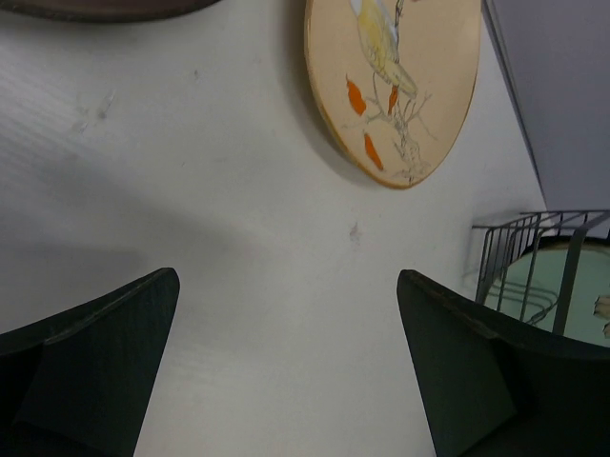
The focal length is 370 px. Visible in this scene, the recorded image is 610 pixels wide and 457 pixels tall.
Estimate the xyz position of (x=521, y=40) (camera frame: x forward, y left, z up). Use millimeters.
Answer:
(407, -245, 215)

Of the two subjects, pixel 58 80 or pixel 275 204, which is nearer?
pixel 58 80

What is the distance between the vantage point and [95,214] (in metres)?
0.16

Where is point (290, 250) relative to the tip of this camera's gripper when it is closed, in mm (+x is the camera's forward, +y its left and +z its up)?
(94, 1, 6)

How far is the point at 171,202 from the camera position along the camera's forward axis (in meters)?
0.18

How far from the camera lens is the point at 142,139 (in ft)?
0.54

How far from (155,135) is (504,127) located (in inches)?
17.63

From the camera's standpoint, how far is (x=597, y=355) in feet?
0.20

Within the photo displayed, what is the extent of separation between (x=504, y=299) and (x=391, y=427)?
0.783 feet

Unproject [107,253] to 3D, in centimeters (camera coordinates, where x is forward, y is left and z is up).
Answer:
(16.4, 8.6, -0.8)

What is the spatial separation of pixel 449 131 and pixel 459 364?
0.28m

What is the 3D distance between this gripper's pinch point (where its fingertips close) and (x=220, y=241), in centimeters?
6.8

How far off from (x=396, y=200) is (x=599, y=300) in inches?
13.55

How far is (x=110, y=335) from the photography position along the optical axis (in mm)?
97

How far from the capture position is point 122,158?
0.527ft

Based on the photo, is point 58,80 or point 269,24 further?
point 269,24

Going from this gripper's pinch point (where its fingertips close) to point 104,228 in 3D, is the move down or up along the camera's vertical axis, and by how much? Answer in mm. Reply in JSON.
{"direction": "up", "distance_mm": 19}

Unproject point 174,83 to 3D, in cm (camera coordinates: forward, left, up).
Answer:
(17.0, 5.8, 7.0)

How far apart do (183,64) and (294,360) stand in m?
0.20

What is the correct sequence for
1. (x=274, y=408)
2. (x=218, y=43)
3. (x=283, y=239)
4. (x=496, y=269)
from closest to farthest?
1. (x=218, y=43)
2. (x=283, y=239)
3. (x=274, y=408)
4. (x=496, y=269)

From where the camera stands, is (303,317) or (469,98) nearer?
(303,317)

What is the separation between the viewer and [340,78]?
0.747 ft

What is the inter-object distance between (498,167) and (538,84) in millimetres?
109

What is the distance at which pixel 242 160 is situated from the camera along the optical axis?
0.20m

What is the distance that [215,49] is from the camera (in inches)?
7.11

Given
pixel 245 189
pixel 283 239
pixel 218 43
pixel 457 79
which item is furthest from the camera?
pixel 457 79

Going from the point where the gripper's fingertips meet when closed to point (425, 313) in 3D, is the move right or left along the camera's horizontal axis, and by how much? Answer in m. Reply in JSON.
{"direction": "right", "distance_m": 0.045}
